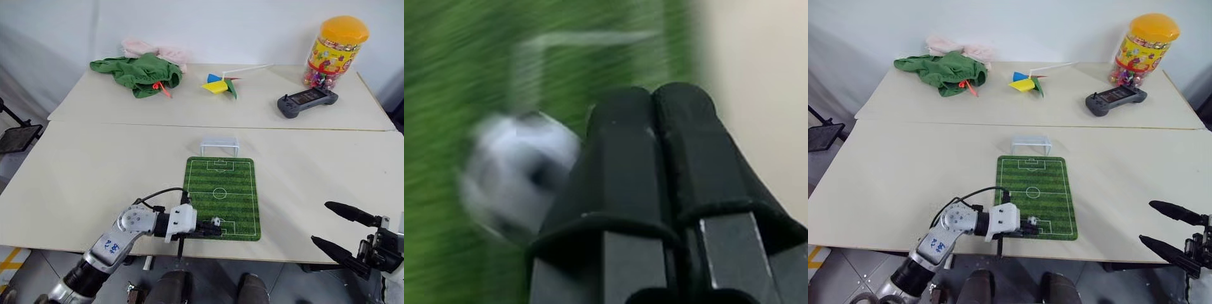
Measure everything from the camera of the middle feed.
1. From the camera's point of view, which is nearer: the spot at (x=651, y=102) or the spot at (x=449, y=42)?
The spot at (x=651, y=102).
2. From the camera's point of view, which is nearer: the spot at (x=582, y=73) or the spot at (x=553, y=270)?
The spot at (x=553, y=270).
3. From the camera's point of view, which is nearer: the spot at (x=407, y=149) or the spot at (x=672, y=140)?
The spot at (x=672, y=140).
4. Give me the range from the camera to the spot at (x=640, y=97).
It's roughly 9.8 cm from the lens.
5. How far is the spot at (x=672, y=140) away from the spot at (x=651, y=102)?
Approximately 1.9 cm.
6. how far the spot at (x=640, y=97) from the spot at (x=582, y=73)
I'd say 4.1 cm.
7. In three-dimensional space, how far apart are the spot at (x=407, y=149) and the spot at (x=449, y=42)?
Roughly 3.3 cm in a straight line.
